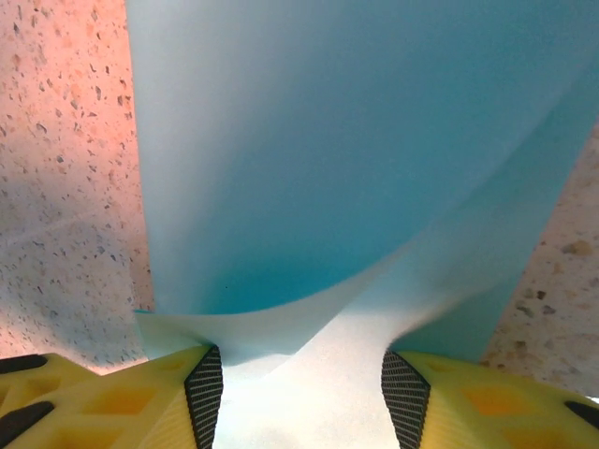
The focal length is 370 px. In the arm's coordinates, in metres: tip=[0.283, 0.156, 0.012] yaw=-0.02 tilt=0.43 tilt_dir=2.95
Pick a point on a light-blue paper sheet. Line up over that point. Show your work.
Light-blue paper sheet: at (357, 163)
Spot straight below the gripper: (316, 348)
Gap right in the picture ≈ 0.010 m
Gap up in the picture ≈ 0.051 m
Picture right, in the arm's axes = (cos(yaw), sin(yaw)) = (cos(-0.02), sin(-0.02)) = (1.000, -0.020)
Picture up, in the arm's axes = (-sin(yaw), cos(yaw)) = (0.020, 1.000)
Move = gap right × picture right + gap up × picture up = 0.010 × (1.000, -0.020) + 0.051 × (0.020, 1.000) = (0.011, 0.051) m
Goal = tip + move = (0.283, 0.156) + (0.011, 0.051) = (0.294, 0.207) m
Distance to move = √(0.011² + 0.051²) = 0.052 m
Already lined up (within 0.02 m)? 0.052 ≥ 0.02, so no
